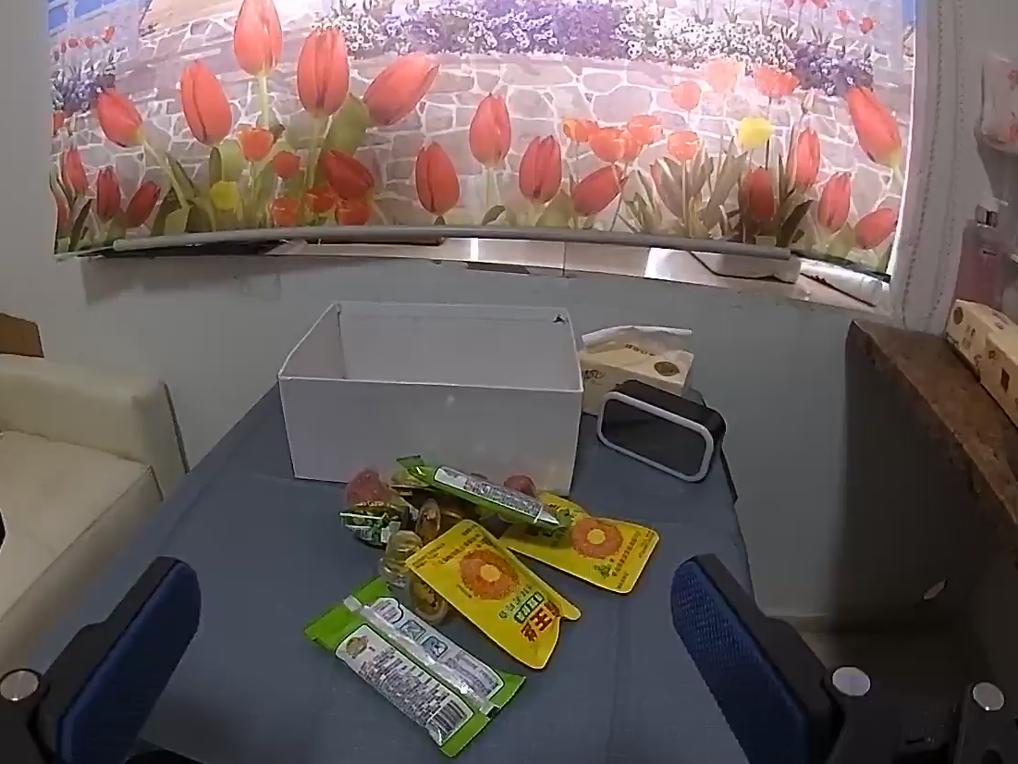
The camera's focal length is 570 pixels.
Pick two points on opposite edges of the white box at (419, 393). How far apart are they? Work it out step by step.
Actual size ~ 28.0 cm
Endpoints: (280, 387), (581, 400)
Apparent size = sqrt((581 - 280)**2 + (400 - 387)**2) = 301 px
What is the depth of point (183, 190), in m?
0.810
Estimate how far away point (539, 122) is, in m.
0.689
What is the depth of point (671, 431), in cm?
55.4
